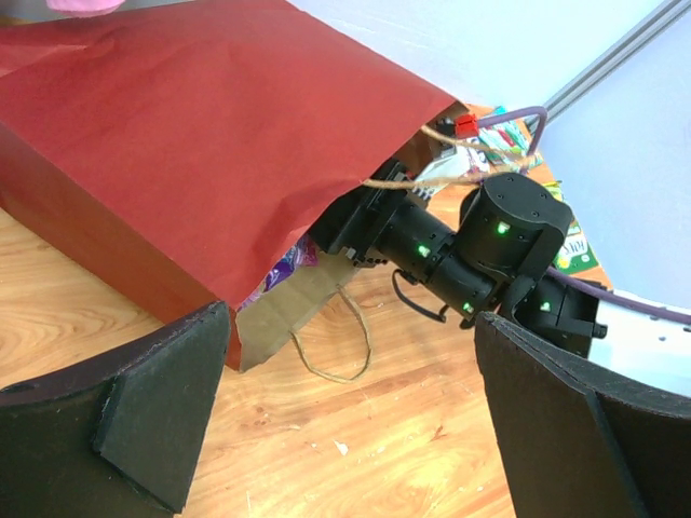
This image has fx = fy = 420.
1. Determine whether pixel column 89, row 28 is positioned at a distance of less than 7.4 in from the camera.
Nope.
2. Determine whether pixel column 447, row 273 is positioned at a distance of less than 9 in from the camera.
Nope.
3. Determine whether pixel column 523, row 266 is positioned at a distance of less than 8 in from the camera.
Nope.
4. Determine whether pixel column 409, row 280 is positioned at a distance of less than 10 in from the camera.
Nope.
5. Determine whether pixel column 145, row 163 is positioned at a distance of less than 20 in from the camera.
Yep.
6. Determine whether pixel column 622, row 392 is positioned at a distance of less than 6 in from the camera.
Yep.
7. Give the depth of pixel column 674, row 278 relative to the camera. I need it in inches. Number only.
28.7
